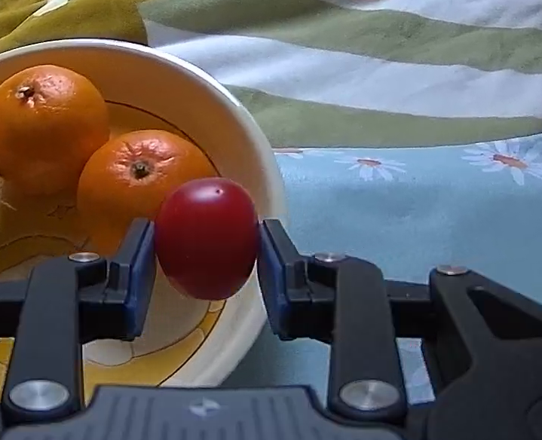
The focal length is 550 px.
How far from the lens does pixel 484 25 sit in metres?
0.582

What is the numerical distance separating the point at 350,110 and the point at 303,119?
0.155 feet

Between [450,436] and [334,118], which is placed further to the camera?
[334,118]

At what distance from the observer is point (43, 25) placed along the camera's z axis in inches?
21.06

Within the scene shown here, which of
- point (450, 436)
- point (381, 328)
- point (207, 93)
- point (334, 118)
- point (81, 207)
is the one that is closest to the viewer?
point (450, 436)

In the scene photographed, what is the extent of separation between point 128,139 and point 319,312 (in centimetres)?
14.5

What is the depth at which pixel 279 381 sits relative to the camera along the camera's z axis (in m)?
0.228

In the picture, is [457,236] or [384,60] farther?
[384,60]

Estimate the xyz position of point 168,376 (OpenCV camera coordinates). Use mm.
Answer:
(-39, 63, 216)

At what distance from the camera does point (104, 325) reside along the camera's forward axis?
0.098 metres

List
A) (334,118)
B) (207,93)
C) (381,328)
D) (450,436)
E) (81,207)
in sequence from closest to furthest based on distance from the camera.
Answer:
(450,436), (381,328), (81,207), (207,93), (334,118)

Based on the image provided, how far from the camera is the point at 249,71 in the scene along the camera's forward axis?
1.774 feet

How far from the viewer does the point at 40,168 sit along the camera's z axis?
0.226 m

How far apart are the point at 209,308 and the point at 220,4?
0.419 metres

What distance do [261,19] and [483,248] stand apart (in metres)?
0.399

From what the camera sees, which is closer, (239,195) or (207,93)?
(239,195)

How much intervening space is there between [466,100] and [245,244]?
1.493 feet

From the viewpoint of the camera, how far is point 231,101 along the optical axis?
0.816 ft

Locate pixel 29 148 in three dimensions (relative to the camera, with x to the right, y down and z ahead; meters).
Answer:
(-0.101, -0.028, 0.221)

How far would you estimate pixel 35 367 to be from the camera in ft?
0.216

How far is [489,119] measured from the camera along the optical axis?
514 mm

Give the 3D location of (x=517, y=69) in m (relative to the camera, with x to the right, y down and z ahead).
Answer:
(0.268, -0.147, 0.547)
